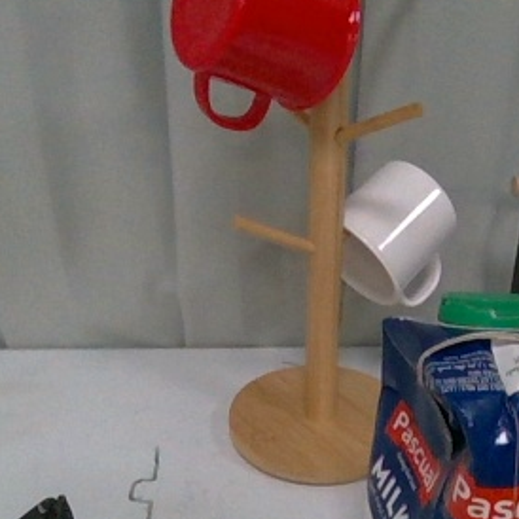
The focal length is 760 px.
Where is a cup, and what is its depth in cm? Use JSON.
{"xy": [400, 216], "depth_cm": 45.8}
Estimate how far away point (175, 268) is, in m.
0.562
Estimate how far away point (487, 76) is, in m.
0.488
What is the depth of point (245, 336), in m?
0.609
